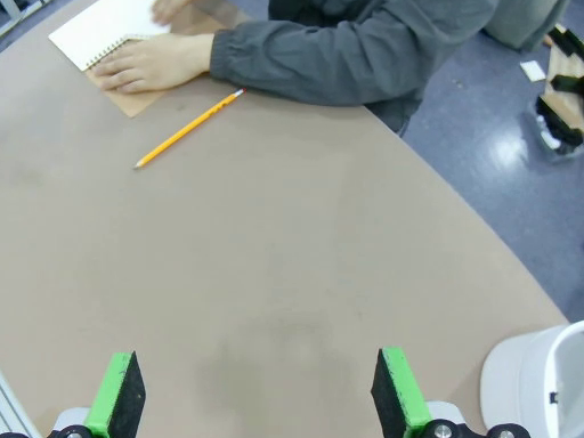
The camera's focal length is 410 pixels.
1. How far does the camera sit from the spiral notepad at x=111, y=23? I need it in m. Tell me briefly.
The range from the camera to the spiral notepad at x=111, y=23 is 0.594 m.
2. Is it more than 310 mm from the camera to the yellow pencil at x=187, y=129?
Yes
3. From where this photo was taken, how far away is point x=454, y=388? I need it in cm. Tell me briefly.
The distance from the camera to point x=454, y=388 is 42.8 cm.
